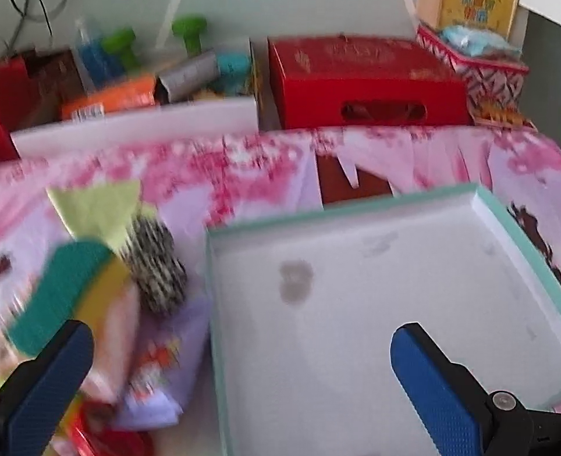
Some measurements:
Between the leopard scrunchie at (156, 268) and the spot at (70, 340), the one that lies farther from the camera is the leopard scrunchie at (156, 268).
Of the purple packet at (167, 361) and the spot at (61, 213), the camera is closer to the purple packet at (167, 361).
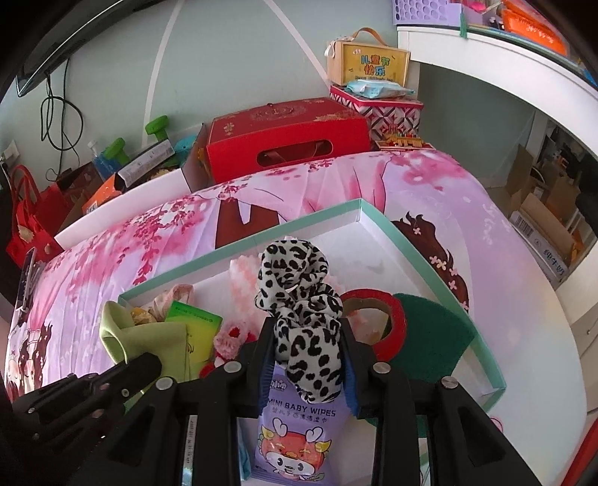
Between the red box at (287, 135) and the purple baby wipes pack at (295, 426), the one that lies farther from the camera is the red box.
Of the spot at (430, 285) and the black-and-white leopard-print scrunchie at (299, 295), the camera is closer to the black-and-white leopard-print scrunchie at (299, 295).
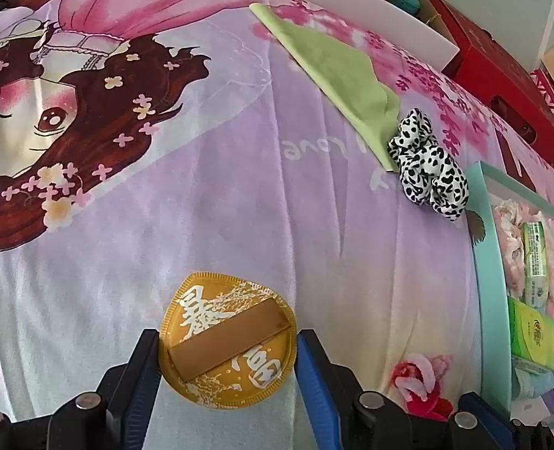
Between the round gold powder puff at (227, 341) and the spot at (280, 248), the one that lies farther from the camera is the spot at (280, 248).
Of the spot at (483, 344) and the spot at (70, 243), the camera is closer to the spot at (70, 243).
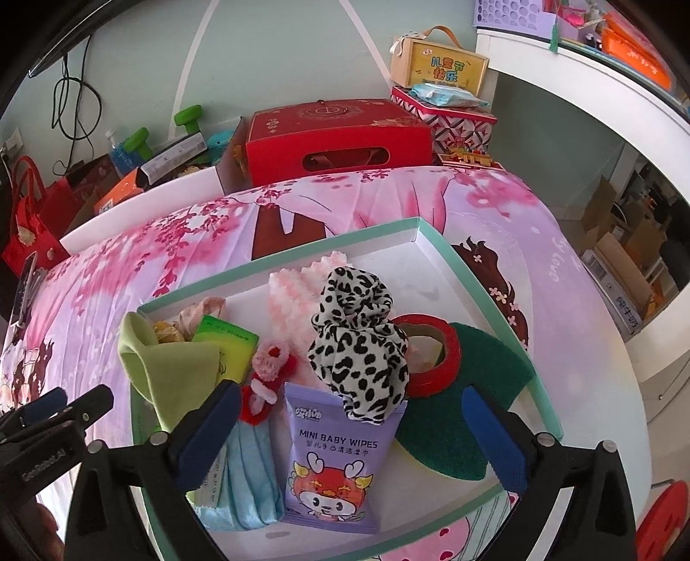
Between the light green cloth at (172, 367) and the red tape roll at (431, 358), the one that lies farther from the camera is the red tape roll.
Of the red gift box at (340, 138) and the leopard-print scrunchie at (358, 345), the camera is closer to the leopard-print scrunchie.
